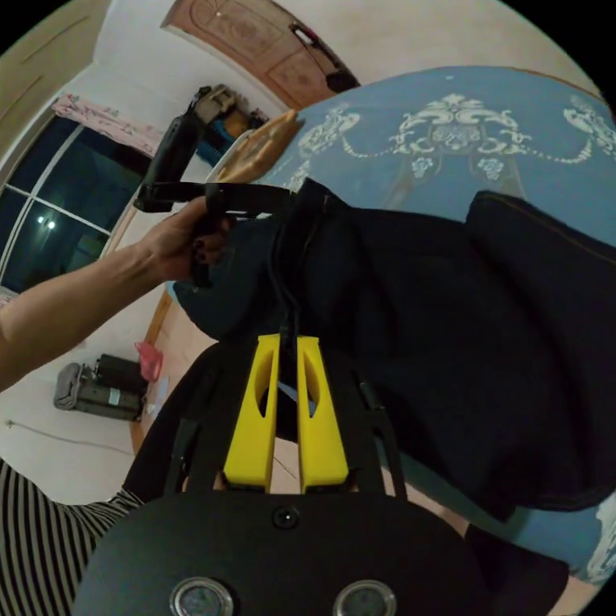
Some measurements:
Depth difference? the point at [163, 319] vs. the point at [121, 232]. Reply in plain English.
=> The gap is 0.50 meters.
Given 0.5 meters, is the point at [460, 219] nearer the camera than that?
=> yes
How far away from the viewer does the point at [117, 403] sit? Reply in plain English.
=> The depth is 1.86 meters.
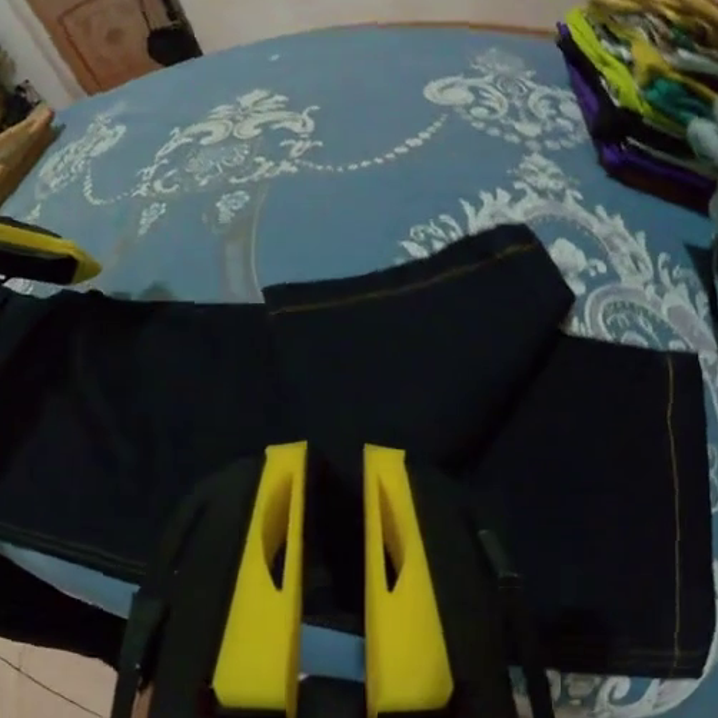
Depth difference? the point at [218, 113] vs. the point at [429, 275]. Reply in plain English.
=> The gap is 0.25 meters.
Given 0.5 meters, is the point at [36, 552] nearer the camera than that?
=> yes
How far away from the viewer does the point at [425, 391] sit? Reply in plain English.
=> The depth is 0.25 meters.
